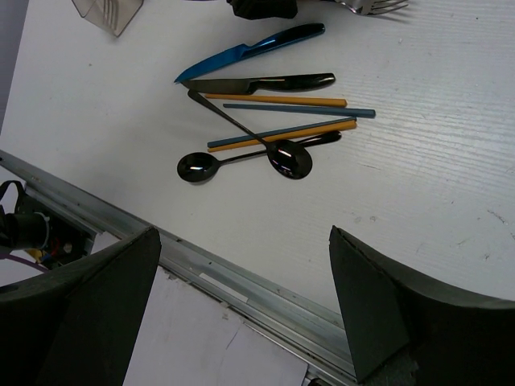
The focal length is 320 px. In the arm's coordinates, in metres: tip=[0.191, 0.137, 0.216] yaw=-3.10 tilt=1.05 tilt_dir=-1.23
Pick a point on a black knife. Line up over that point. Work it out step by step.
Black knife: at (314, 80)
Spot straight below the gripper: (342, 230)
Error right in the image ≈ -0.024 m
Error up in the image ≈ 0.164 m
Image right, in the arm's axes = (cos(yaw), sin(yaw)) = (cos(-3.10), sin(-3.10)) = (-0.999, -0.042)
Image up, in the arm's axes = (-sin(yaw), cos(yaw)) = (0.042, -0.999)
Move = error right × image right + error up × image up = -0.024 × (-0.999, -0.042) + 0.164 × (0.042, -0.999) = (0.031, -0.163) m
Target = tip + move = (0.191, 0.137) + (0.031, -0.163) = (0.222, -0.026) m
Distance to move = √(0.031² + (-0.163)²) = 0.166 m
Lined up before the move (within 0.02 m)? 0.166 ≥ 0.02, so no
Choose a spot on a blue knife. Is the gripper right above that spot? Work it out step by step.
Blue knife: at (301, 32)
Spot straight below the gripper: (342, 230)
Error right in the image ≈ -0.038 m
Error up in the image ≈ 0.224 m
Image right, in the arm's axes = (cos(yaw), sin(yaw)) = (cos(-3.10), sin(-3.10)) = (-0.999, -0.042)
Image up, in the arm's axes = (-sin(yaw), cos(yaw)) = (0.042, -0.999)
Move = error right × image right + error up × image up = -0.038 × (-0.999, -0.042) + 0.224 × (0.042, -0.999) = (0.047, -0.222) m
Target = tip + move = (0.191, 0.137) + (0.047, -0.222) = (0.238, -0.085) m
Distance to move = √(0.047² + (-0.222)²) = 0.227 m
Lined up (within 0.02 m)? 0.227 ≥ 0.02, so no
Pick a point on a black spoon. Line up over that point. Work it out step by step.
Black spoon: at (288, 157)
Spot straight below the gripper: (342, 230)
Error right in the image ≈ -0.056 m
Error up in the image ≈ 0.081 m
Image right, in the arm's axes = (cos(yaw), sin(yaw)) = (cos(-3.10), sin(-3.10)) = (-0.999, -0.042)
Image up, in the arm's axes = (-sin(yaw), cos(yaw)) = (0.042, -0.999)
Move = error right × image right + error up × image up = -0.056 × (-0.999, -0.042) + 0.081 × (0.042, -0.999) = (0.059, -0.079) m
Target = tip + move = (0.191, 0.137) + (0.059, -0.079) = (0.250, 0.058) m
Distance to move = √(0.059² + (-0.079)²) = 0.099 m
Lined up before the move (within 0.02 m)? 0.099 ≥ 0.02, so no
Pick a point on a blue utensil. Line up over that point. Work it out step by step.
Blue utensil: at (358, 112)
Spot straight below the gripper: (342, 230)
Error right in the image ≈ 0.021 m
Error up in the image ≈ 0.120 m
Image right, in the arm's axes = (cos(yaw), sin(yaw)) = (cos(-3.10), sin(-3.10)) = (-0.999, -0.042)
Image up, in the arm's axes = (-sin(yaw), cos(yaw)) = (0.042, -0.999)
Move = error right × image right + error up × image up = 0.021 × (-0.999, -0.042) + 0.120 × (0.042, -0.999) = (-0.016, -0.121) m
Target = tip + move = (0.191, 0.137) + (-0.016, -0.121) = (0.175, 0.016) m
Distance to move = √((-0.016)² + (-0.121)²) = 0.122 m
Lined up before the move (within 0.02 m)? 0.122 ≥ 0.02, so no
